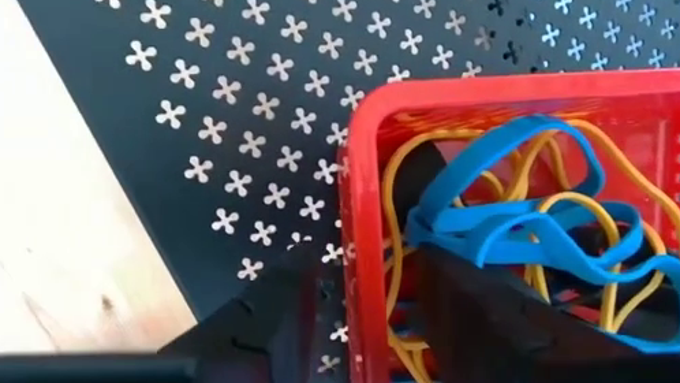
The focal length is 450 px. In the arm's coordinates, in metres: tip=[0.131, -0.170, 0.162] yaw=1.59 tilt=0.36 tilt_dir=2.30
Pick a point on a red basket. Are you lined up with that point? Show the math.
Red basket: pixel (676, 148)
Spot straight below the gripper: (344, 237)
Offset right in the picture ≈ 0.115 m
Offset up in the picture ≈ 0.025 m
Picture right, in the arm's axes = (cos(yaw), sin(yaw)) = (cos(1.59), sin(1.59)) = (-0.019, 1.000)
Picture up, in the arm's axes = (-sin(yaw), cos(yaw)) = (-1.000, -0.019)
Move = offset right × picture right + offset up × picture up = 0.115 × (-0.019, 1.000) + 0.025 × (-1.000, -0.019) = (-0.027, 0.115) m
Goal = tip + move = (0.131, -0.170) + (-0.027, 0.115) = (0.104, -0.055) m
Length of the move = √((-0.027)² + 0.115²) = 0.118 m
Lined up (within 0.02 m)? 0.118 ≥ 0.02, so no
